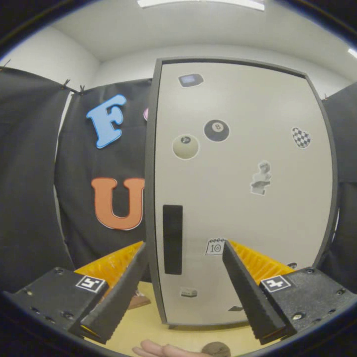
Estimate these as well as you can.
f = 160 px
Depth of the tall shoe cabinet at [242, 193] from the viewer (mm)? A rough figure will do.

around 251 mm

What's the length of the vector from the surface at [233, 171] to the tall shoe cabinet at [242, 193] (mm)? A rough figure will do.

around 44 mm

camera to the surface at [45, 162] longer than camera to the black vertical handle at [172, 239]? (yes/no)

yes

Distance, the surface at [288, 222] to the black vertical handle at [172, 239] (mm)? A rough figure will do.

around 214 mm

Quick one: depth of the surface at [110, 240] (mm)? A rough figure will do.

around 784 mm

